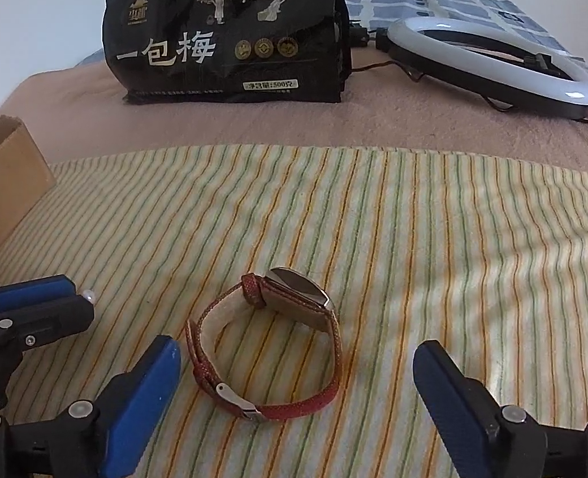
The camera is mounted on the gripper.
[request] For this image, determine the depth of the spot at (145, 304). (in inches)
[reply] 6.1 inches
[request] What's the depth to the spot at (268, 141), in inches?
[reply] 9.3 inches
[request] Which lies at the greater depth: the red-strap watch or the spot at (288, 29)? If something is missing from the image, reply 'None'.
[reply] the spot at (288, 29)
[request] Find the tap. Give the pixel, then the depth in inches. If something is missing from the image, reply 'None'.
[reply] None
